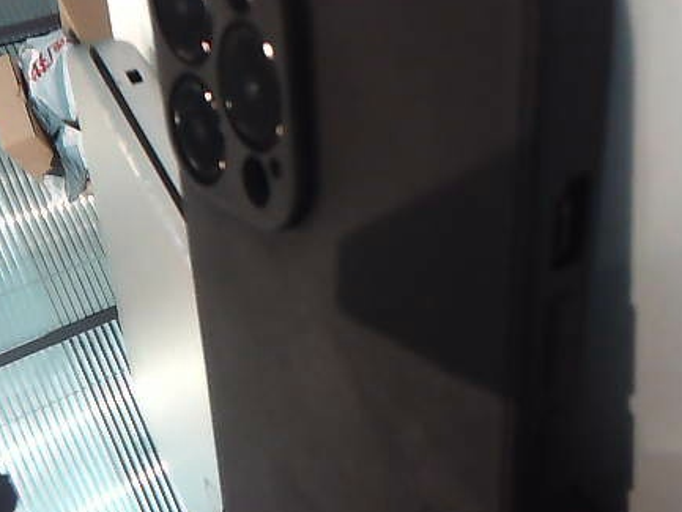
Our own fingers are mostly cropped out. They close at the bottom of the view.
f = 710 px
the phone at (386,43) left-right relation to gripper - Right
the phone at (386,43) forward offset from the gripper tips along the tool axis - 0.4 in
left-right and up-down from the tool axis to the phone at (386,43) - Right 0.5 in; up 2.3 in
